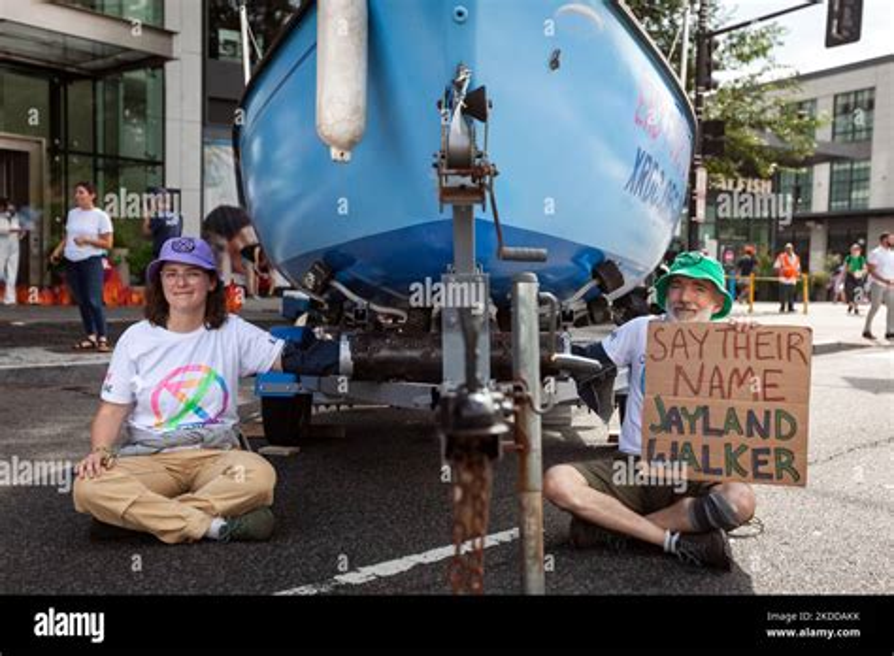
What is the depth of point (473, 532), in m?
1.893
